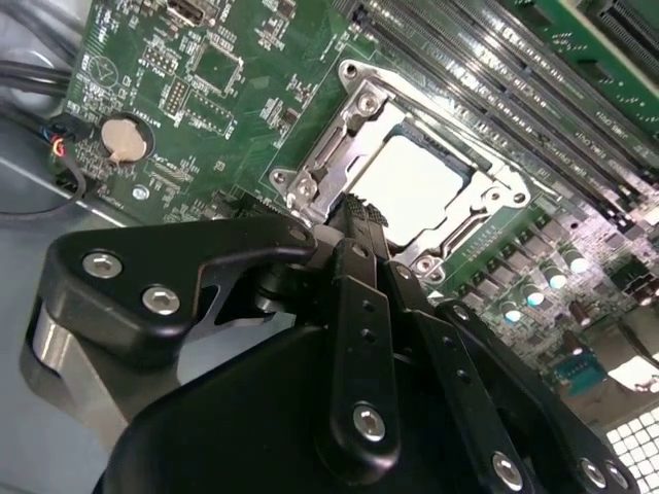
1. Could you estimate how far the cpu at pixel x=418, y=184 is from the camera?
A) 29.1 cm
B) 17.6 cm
B) 17.6 cm
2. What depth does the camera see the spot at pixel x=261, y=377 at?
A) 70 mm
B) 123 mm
A) 70 mm
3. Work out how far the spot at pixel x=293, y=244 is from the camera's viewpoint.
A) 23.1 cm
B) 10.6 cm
B) 10.6 cm
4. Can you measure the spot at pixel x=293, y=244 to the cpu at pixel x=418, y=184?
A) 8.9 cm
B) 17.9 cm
A) 8.9 cm
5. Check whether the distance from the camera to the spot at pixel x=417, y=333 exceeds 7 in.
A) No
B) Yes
A) No
